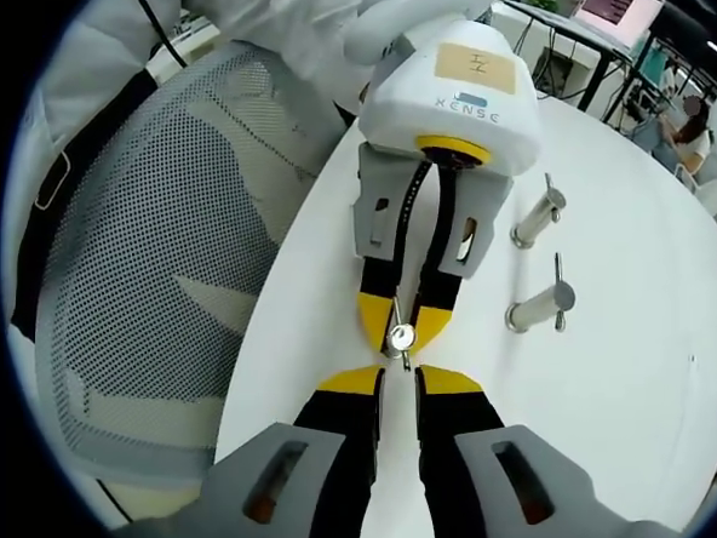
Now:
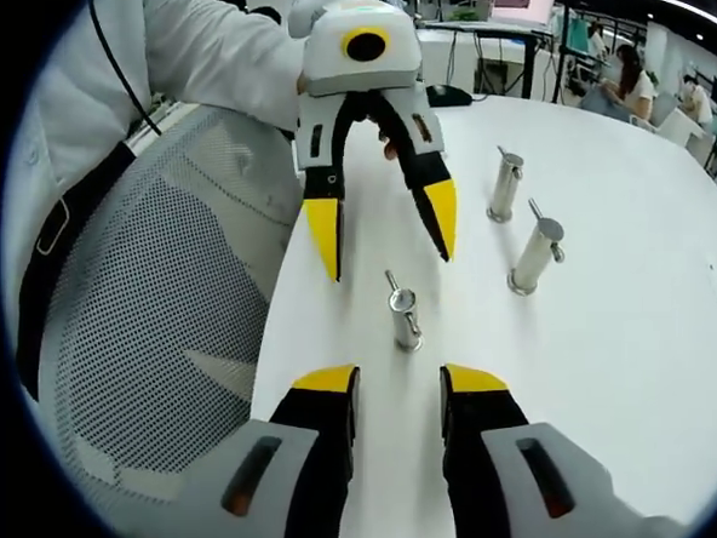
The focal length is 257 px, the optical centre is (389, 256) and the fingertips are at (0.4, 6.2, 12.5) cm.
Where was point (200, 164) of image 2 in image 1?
[226, 101]
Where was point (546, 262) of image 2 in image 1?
[547, 319]
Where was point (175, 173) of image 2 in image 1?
[196, 107]
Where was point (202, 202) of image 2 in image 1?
[222, 136]
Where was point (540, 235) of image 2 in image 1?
[551, 298]
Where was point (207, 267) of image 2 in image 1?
[217, 204]
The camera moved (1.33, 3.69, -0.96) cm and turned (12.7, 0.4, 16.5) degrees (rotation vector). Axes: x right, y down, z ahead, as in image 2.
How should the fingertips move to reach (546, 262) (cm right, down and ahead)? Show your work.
Same point in image 1: (547, 319)
Lens distortion: noticeable, but triangulation still works here
Without the rotation = (547, 319) rotated by (-12.7, -0.4, -16.5) degrees = (575, 330)
Parallax in y = 330 - 262 = 68 px
Pixels from centre = 330 - 256 = 74 px
Depth = (focal length * move down - pixels from centre * move ahead) / parallax = (257 * 3.69 - 74 * (-0.96)) / 68 = (948.33 - (-71.04)) / 68 = 1019.37 / 68 = 15.0 cm
Right of the camera ~ 10.6 cm
Down from the camera ~ 0.4 cm
Offset = (right, down, depth) - fingertips = (10.6, 0.4, 15.0) - (0.4, 6.2, 12.5) = (10.2, -5.8, 2.5) cm
Between the fingers? no
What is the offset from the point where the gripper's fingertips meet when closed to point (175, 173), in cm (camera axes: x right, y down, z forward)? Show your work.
Same point in image 1: (196, 107)
Lens distortion: noticeable, but triangulation still works here
Without the rotation = (196, 107) rotated by (-12.7, -0.4, -16.5) degrees = (183, 229)
Parallax in y = 229 - 173 = 56 px
Pixels from centre = 229 - 256 = -27 px
Depth = (focal length * move down - pixels from centre * move ahead) / parallax = (257 * 3.69 - (-27) * (-0.96)) / 56 = (948.33 - 25.92) / 56 = 922.41 / 56 = 16.5 cm
Right of the camera ~ -19.7 cm
Down from the camera ~ -7.6 cm
Offset = (right, down, depth) - fingertips = (-19.7, -7.6, 16.5) - (0.4, 6.2, 12.5) = (-20.1, -13.8, 4.0) cm
Between the fingers? no
